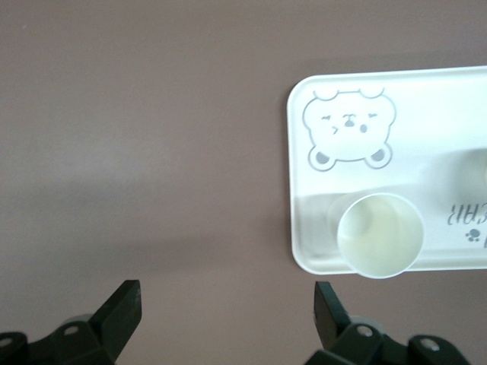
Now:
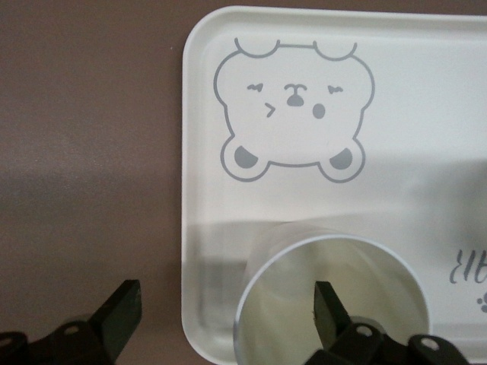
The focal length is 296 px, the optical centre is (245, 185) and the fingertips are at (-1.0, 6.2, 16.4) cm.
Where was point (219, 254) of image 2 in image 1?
[309, 212]
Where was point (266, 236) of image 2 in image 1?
[336, 201]
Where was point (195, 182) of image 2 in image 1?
[296, 173]
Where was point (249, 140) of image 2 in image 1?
[324, 148]
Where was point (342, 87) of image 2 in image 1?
[377, 113]
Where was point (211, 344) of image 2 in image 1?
[308, 264]
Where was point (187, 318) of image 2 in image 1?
[295, 250]
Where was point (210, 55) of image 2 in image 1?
[300, 101]
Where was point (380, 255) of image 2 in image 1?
[402, 208]
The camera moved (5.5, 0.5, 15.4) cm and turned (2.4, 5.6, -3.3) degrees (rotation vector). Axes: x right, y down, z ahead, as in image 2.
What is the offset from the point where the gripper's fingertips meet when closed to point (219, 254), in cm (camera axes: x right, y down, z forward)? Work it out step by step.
Match in image 1: (309, 212)
Lens distortion: small
With the camera's turn undone = (309, 212) rotated by (-2.4, -5.6, 3.3) degrees = (278, 227)
Disparity in x = 278 - 219 = 59 px
Pixels from centre = 278 - 245 = 33 px
Depth = (focal length · move right - pixels from centre · move ahead) / disparity = (296 · 5.5 - 33 · 15.4) / 59 = (1628 - 508.2) / 59 = 1119.8 / 59 = 19.0 cm
Right of the camera = (x - centre x) · depth / focal length = (219 - 245) · 19.0 / 296 = -1.7 cm
Down from the camera = (y - centre y) · depth / focal length = (254 - 185) · 19.0 / 296 = 4.4 cm
Offset = (right, down, depth) - fingertips = (-1.7, 4.4, 19.0) - (-1.0, 6.2, 16.4) = (-0.7, -1.8, 2.6) cm
Between the fingers? no
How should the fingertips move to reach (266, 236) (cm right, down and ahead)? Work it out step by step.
Match in image 1: (336, 201)
Lens distortion: small
With the camera's turn undone = (336, 201) rotated by (-2.4, -5.6, 3.3) degrees = (304, 217)
Disparity in x = 304 - 266 = 38 px
Pixels from centre = 304 - 245 = 59 px
Depth = (focal length · move right - pixels from centre · move ahead) / disparity = (296 · 5.5 - 59 · 15.4) / 38 = (1628 - 908.6) / 38 = 719.4 / 38 = 18.9 cm
Right of the camera = (x - centre x) · depth / focal length = (266 - 245) · 18.9 / 296 = 1.3 cm
Down from the camera = (y - centre y) · depth / focal length = (236 - 185) · 18.9 / 296 = 3.3 cm
Offset = (right, down, depth) - fingertips = (1.3, 3.3, 18.9) - (-1.0, 6.2, 16.4) = (2.3, -2.9, 2.5) cm
Between the fingers? no
